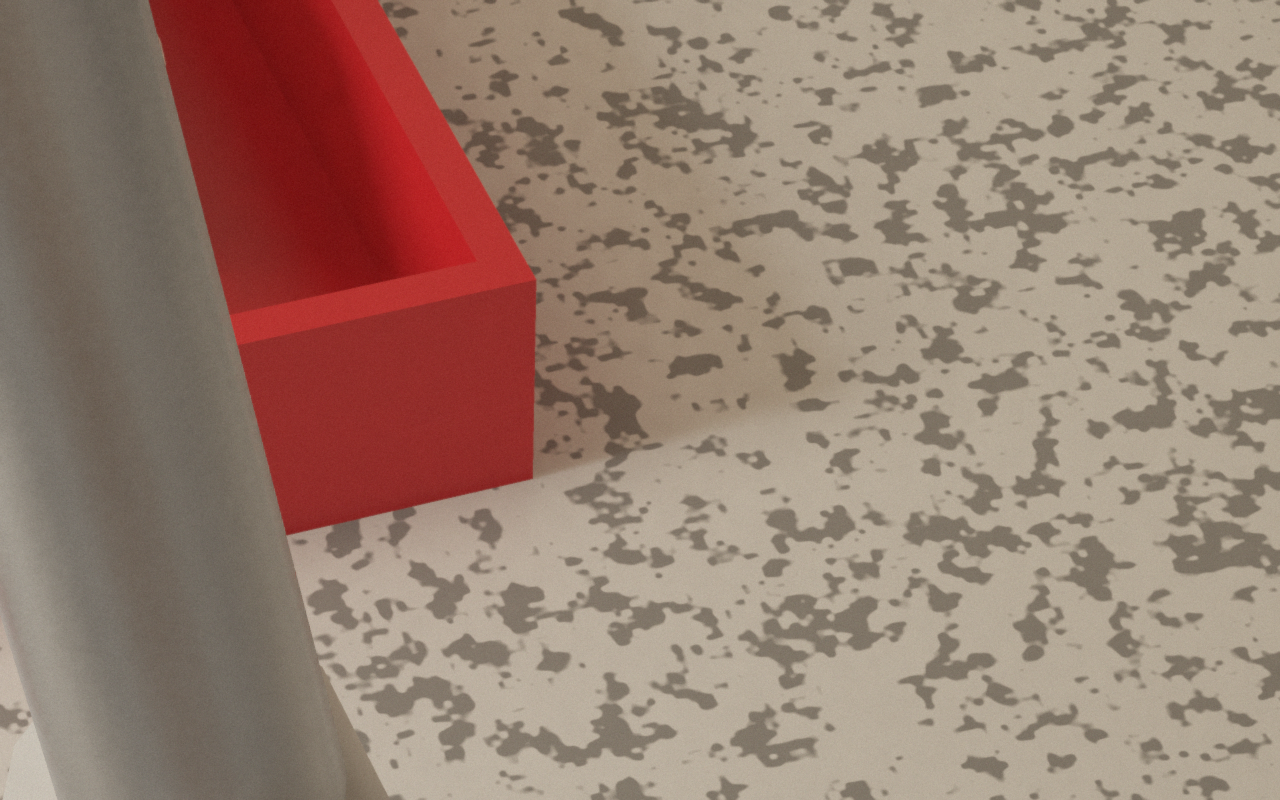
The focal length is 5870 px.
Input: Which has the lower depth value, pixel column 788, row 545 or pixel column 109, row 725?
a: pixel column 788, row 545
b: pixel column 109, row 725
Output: b
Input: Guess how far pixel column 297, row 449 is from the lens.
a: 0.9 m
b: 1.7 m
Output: b
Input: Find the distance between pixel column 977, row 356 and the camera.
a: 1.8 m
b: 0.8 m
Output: a
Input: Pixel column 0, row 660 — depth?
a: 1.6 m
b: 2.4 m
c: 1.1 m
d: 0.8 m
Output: a
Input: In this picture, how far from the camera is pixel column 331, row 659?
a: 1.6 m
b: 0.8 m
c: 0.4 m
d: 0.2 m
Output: a
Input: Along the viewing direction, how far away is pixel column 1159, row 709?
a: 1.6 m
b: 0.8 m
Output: a
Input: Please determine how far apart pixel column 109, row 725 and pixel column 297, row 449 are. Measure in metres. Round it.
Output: 0.3 m
